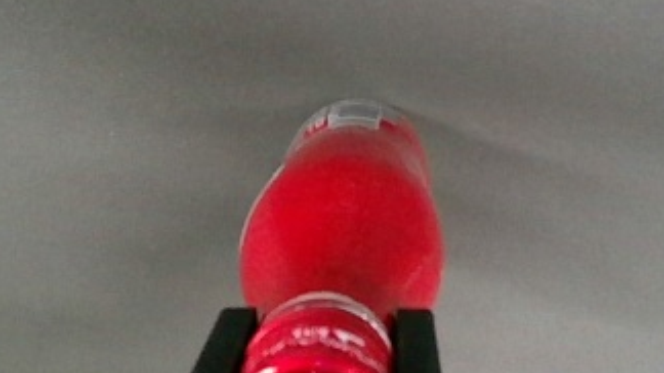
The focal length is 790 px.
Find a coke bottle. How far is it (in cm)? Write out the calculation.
Position in the image: (343, 230)
Opposite edges: (245, 298), (431, 304)
Size in pixels = √((431 − 245)² + (304 − 298)²) = 186 px
Physical size ≈ 4.0 cm
Distance from the camera = focal length × physical size / size in pixels = 790 × 4.0 / 186 = 17.0 cm
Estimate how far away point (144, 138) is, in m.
0.30
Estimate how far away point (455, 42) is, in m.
0.29
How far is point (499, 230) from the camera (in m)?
0.30
